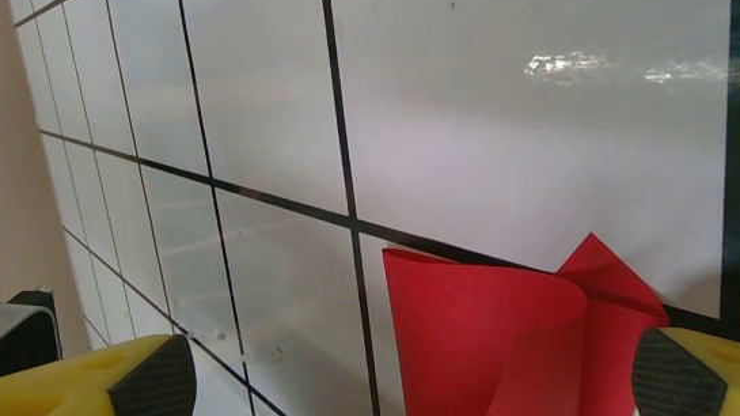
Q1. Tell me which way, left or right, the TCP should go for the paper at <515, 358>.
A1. Right.

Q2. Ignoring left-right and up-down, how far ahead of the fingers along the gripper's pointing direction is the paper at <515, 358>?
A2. 1.6 centimetres.

